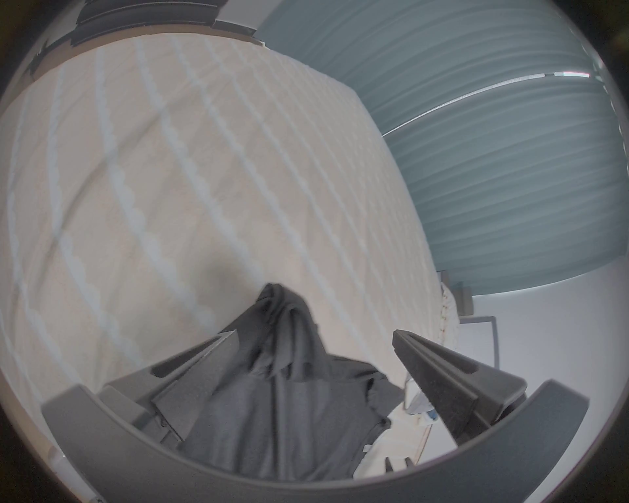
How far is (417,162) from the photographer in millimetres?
1030

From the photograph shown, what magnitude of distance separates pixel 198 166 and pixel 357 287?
1.049 ft

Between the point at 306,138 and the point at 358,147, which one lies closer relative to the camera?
the point at 306,138

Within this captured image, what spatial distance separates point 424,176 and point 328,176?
1.144 meters

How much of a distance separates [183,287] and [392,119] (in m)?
1.425

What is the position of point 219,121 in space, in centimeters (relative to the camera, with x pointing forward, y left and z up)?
(18.6, 13.4, 18.6)

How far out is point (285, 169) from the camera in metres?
0.254

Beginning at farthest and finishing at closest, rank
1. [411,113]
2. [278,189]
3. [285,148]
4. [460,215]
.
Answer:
1. [460,215]
2. [411,113]
3. [285,148]
4. [278,189]

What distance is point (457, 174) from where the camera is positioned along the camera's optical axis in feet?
2.992

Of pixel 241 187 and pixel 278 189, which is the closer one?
pixel 241 187

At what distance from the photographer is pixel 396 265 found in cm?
49.3

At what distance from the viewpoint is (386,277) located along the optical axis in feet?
1.398

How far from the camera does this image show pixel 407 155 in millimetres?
1044

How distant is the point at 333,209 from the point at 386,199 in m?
0.328

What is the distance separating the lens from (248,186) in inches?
8.02

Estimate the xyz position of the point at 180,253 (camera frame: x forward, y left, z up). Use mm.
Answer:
(139, 129, -3)

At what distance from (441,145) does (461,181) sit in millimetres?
300

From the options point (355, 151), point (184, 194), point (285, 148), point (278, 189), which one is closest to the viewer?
point (184, 194)

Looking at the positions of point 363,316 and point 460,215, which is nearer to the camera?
point 363,316

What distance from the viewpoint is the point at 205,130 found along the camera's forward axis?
0.557ft

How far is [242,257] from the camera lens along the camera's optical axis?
0.184 metres

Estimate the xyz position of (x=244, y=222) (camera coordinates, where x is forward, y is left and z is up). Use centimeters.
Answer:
(19.3, 8.3, 3.4)

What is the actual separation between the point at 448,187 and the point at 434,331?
0.997m
